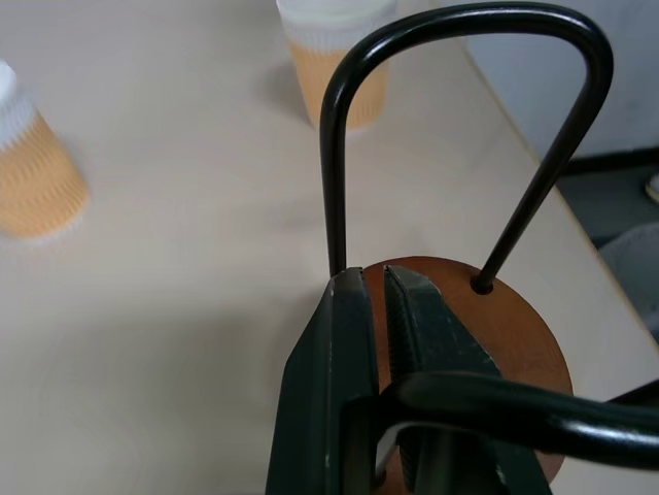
depth to the holder at column 515, row 341: 0.157 m
distance from camera to the surface at column 596, row 102: 0.095 m
nearer to lens (the surface at column 448, row 366 / the surface at column 612, row 338): the surface at column 448, row 366
spatial distance the surface at column 336, row 121 to the holder at column 515, row 341: 0.117 m
